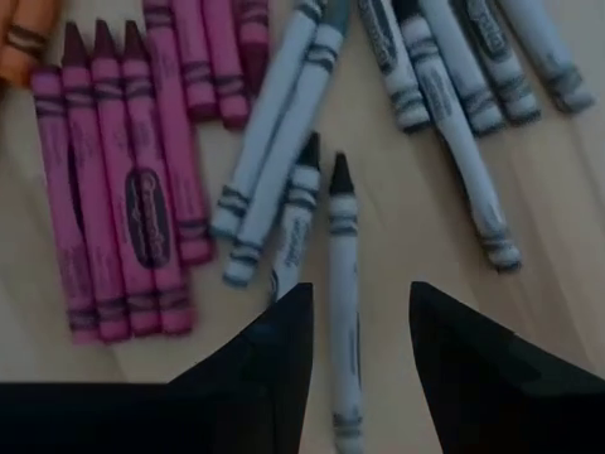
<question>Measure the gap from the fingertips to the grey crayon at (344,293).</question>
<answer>1.8 cm.</answer>
